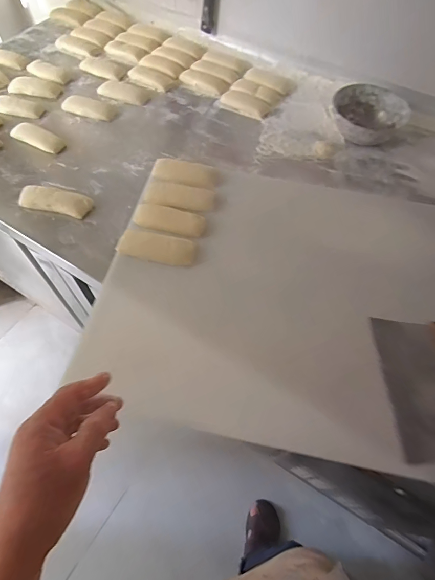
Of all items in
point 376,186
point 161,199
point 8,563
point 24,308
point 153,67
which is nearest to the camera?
point 8,563

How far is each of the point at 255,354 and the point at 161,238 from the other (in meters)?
0.250

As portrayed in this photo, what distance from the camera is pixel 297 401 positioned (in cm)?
50.1

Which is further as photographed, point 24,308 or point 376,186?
point 24,308

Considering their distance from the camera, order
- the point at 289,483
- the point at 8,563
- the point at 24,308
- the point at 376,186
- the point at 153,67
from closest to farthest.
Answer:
1. the point at 8,563
2. the point at 376,186
3. the point at 153,67
4. the point at 289,483
5. the point at 24,308

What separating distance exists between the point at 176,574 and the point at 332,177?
125.9 cm

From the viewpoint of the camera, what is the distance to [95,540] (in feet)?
3.552

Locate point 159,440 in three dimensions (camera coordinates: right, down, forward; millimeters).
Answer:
(-204, 529, 1213)

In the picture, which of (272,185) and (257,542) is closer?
(272,185)

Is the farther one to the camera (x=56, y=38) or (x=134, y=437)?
(x=134, y=437)

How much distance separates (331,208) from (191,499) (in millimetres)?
1066

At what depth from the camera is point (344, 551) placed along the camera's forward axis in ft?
3.792

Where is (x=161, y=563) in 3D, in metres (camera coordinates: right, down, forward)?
(-0.180, 0.881, 1.109)

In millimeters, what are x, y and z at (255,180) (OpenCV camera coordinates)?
(76, -221, 693)

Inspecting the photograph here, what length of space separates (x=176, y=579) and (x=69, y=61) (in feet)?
5.060

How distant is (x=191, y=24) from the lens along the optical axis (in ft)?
3.067

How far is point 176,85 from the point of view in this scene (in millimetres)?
856

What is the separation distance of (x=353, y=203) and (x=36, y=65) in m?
0.866

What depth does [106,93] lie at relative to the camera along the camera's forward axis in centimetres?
82.9

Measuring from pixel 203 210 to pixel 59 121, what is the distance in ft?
1.426

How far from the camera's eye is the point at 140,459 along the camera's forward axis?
1.190m

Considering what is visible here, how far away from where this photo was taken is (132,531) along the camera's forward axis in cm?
112.6

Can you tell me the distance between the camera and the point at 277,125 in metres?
0.800
